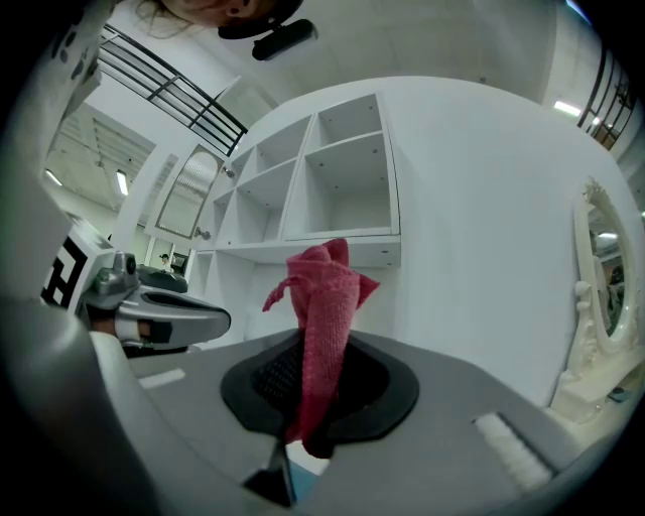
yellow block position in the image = Not visible.
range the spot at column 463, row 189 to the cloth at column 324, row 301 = 24.5 inches.
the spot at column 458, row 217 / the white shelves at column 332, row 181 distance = 17.9 inches.
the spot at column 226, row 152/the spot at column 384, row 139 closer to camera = The spot at column 384, row 139.
